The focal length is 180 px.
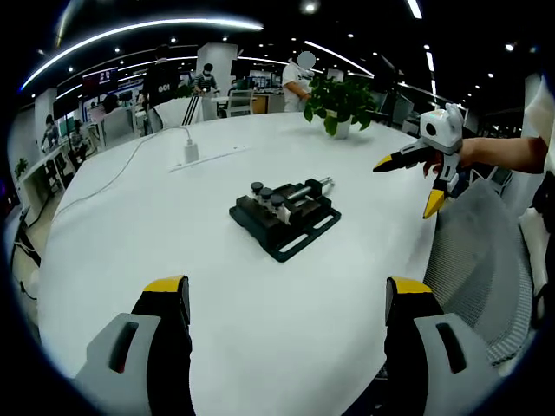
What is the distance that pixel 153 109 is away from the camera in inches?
29.96

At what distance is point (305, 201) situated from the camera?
314 mm

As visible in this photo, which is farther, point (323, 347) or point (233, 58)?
point (233, 58)

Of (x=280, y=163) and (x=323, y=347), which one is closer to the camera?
(x=323, y=347)

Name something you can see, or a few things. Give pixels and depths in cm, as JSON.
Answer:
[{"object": "dark rubber stopper", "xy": [266, 193], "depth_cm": 25.2}, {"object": "dark vise", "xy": [286, 214], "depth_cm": 24.9}]

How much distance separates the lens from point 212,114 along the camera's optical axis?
3.557ft

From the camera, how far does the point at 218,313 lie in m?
0.167

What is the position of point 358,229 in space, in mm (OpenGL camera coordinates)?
(128, -47, -300)

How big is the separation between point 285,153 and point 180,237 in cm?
41.1

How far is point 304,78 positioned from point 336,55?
4468 millimetres

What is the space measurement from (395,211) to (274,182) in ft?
0.924

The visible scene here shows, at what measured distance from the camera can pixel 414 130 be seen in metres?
3.483

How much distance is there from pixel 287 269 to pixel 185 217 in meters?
0.196

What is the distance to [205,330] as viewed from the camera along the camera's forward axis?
0.480ft

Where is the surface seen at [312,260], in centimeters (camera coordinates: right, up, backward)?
(3.8, -8.0, -24.2)

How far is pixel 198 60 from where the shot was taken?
3.771 m

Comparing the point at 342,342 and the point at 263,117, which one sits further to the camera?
the point at 263,117

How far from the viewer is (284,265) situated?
23.1cm
